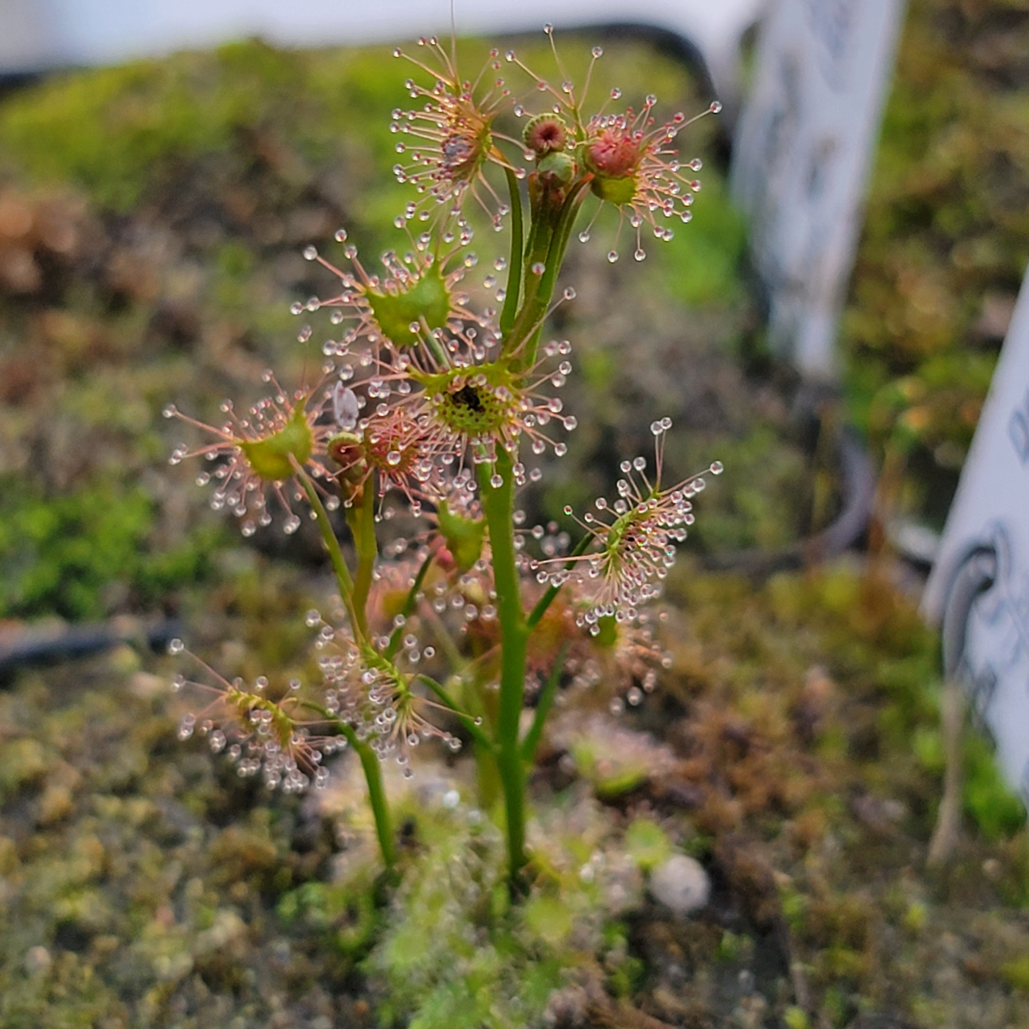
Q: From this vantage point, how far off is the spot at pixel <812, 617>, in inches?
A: 4.9 in
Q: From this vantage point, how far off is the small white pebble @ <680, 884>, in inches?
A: 4.0 in
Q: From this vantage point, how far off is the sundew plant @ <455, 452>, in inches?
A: 3.2 in
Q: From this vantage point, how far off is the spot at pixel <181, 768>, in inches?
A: 4.5 in
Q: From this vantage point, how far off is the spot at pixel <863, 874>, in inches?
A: 4.2 in
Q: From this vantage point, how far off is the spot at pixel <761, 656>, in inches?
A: 4.8 in
